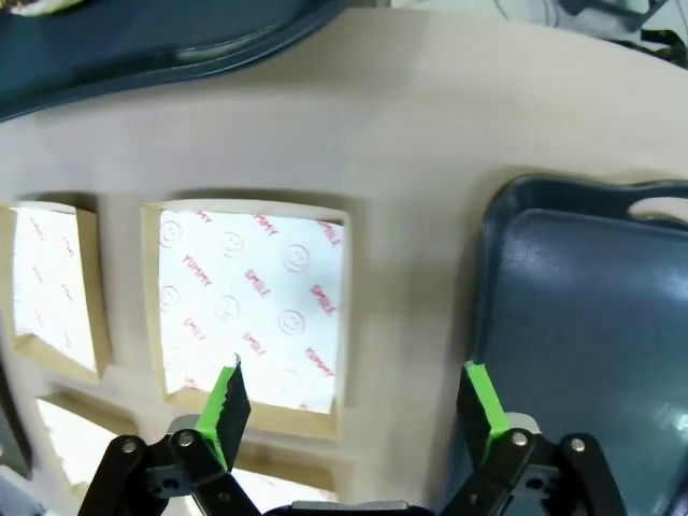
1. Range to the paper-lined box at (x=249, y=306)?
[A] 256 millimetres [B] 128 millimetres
A
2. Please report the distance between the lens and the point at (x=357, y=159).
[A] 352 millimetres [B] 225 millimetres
B
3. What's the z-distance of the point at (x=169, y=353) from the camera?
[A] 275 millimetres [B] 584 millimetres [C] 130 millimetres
A
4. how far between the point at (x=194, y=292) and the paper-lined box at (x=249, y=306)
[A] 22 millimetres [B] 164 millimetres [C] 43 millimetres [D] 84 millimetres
C
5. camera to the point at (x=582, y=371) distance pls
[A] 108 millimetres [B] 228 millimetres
B
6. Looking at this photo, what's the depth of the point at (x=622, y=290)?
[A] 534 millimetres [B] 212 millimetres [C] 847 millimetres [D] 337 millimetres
B
